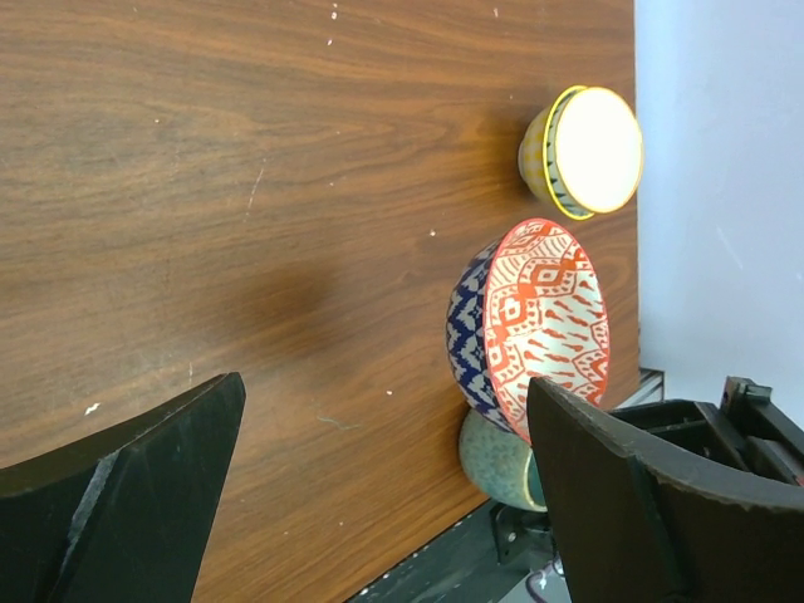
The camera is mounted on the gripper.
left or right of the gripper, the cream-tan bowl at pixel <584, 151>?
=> Right.
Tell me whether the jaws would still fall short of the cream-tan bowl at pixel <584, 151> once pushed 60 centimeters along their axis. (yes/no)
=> No.
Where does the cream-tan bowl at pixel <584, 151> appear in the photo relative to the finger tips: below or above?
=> Above.
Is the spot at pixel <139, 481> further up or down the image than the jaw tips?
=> Down.
